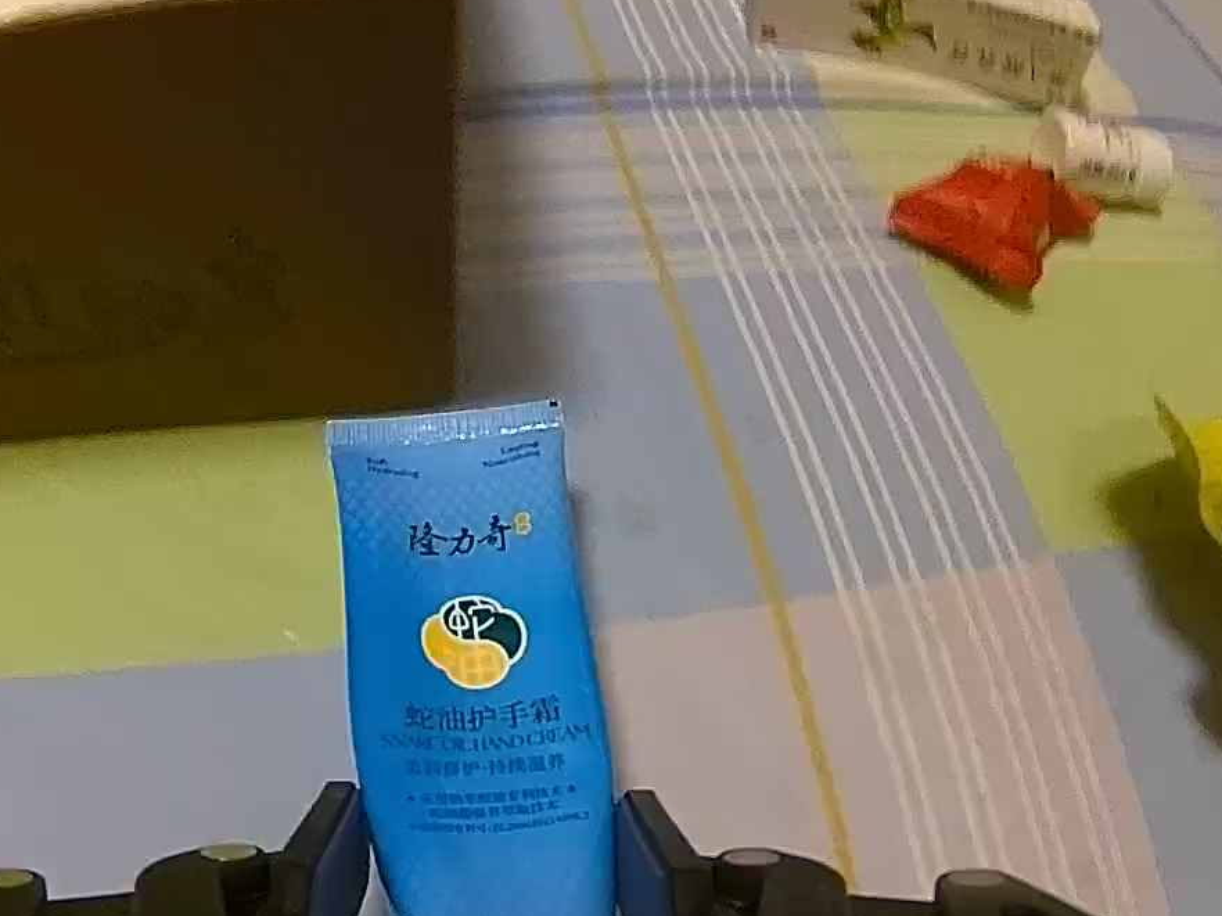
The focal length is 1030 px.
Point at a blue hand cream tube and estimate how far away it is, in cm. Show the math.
Pixel: (480, 729)
Edge pixels: (356, 765), (605, 741)
Span in pixels = sqrt((605 - 356)^2 + (765 - 741)^2) = 250 px
Real span: about 3.8 cm
Depth = focal length * real span / span in pixels = 1030 * 3.8 / 250 = 15.7 cm
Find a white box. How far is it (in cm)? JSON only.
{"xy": [1010, 35], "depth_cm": 29.2}
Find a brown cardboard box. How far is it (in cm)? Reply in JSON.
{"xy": [49, 35], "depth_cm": 13.5}
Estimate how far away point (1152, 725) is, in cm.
20.4
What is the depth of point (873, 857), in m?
0.191
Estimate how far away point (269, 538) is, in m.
0.223
